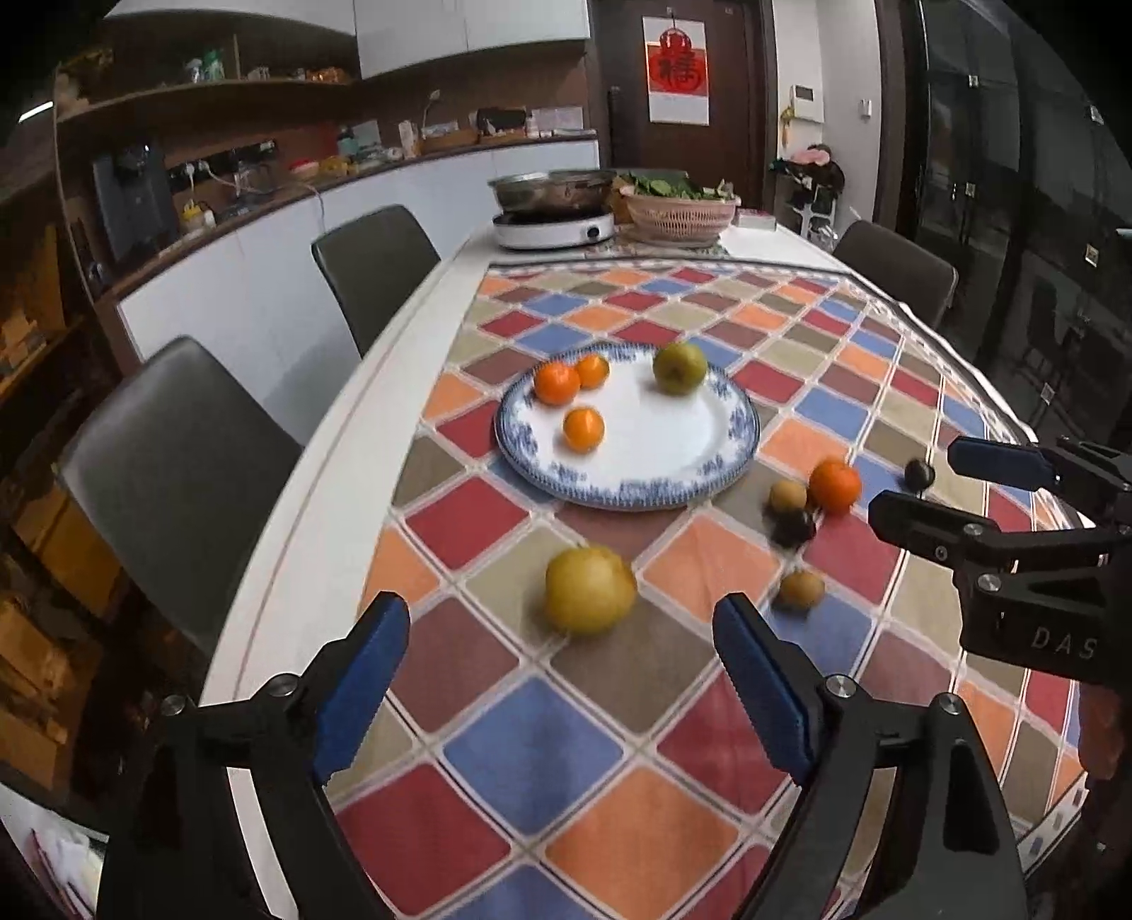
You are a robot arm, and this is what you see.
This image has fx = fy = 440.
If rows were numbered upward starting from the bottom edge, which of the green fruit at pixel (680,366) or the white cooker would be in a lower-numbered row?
the green fruit
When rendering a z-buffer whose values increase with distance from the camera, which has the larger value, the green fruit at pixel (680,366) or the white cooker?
the white cooker
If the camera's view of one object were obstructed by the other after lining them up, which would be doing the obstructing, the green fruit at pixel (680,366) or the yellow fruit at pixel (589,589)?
the yellow fruit
